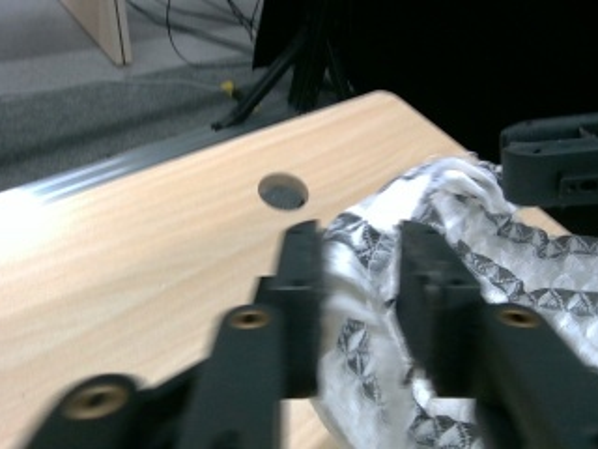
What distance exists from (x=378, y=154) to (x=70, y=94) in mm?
1248

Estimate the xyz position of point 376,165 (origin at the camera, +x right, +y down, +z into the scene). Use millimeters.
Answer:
(87, -65, 445)

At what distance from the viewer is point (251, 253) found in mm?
342

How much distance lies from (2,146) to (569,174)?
1.38m

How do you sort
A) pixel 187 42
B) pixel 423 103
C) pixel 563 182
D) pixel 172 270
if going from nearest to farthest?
pixel 563 182
pixel 172 270
pixel 423 103
pixel 187 42

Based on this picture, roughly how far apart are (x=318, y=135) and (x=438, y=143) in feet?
0.52

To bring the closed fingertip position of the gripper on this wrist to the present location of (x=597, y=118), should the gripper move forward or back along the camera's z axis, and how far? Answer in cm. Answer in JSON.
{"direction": "forward", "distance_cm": 4.1}

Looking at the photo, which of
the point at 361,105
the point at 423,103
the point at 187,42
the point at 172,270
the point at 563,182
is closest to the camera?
the point at 563,182

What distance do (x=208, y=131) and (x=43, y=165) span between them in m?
0.47

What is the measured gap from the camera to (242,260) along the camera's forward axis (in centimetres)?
33.5

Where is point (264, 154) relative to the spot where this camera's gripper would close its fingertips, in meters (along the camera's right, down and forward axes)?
(-0.053, -0.079, 0.309)

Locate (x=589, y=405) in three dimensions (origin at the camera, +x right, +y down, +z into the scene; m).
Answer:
(0.037, 0.023, 0.048)

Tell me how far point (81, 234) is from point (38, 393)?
119 millimetres

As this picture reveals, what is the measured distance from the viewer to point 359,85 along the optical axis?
133.2 centimetres

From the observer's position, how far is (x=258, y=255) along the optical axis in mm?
341

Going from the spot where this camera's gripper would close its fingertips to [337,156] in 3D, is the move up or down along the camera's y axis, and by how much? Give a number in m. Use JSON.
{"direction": "up", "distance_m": 0.081}

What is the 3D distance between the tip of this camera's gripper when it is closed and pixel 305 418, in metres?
0.20

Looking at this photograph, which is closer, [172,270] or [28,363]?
[28,363]

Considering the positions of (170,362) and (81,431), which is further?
(170,362)

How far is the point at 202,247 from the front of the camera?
33.5 cm

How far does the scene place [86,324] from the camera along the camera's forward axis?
0.919ft

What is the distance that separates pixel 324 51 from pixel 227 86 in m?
0.39

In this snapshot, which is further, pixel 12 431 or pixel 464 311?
pixel 12 431

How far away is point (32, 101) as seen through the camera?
4.196 ft

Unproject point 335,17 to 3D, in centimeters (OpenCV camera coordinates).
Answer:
(11.4, -64.0, 124.1)

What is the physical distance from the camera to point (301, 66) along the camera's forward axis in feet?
4.47

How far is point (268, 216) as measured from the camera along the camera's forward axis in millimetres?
370
